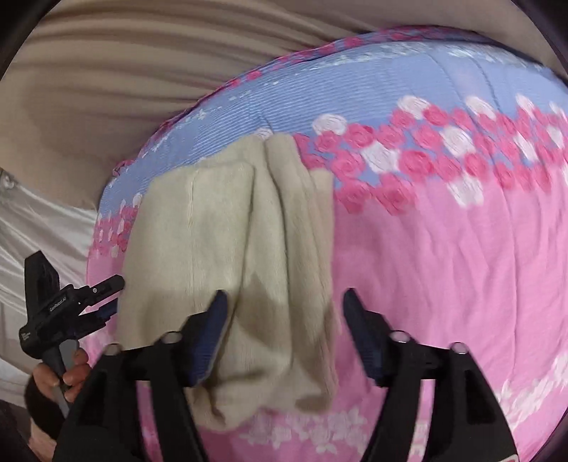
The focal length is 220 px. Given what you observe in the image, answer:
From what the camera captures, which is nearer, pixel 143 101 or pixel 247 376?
pixel 247 376

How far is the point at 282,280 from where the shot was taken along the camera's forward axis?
0.136 metres

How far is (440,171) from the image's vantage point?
0.489 feet

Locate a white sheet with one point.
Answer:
(43, 230)

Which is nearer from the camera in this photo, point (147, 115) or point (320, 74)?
point (320, 74)

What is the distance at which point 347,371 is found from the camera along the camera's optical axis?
5.79 inches

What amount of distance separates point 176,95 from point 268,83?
180 millimetres

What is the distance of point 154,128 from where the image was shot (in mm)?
352

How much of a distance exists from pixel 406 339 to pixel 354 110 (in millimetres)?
224

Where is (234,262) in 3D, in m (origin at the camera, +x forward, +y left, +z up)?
(0.148, 0.034, -0.016)

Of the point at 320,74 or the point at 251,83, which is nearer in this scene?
the point at 320,74

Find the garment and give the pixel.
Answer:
(220, 230)

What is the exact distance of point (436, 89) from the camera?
0.164 m

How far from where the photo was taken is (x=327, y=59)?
0.239 meters

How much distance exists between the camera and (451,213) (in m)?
0.140

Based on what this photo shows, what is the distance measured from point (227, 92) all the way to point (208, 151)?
128mm

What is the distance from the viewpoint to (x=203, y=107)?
333 mm

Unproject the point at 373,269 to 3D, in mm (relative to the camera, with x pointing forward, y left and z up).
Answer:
(162, -70, -23)

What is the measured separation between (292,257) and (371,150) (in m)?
0.128
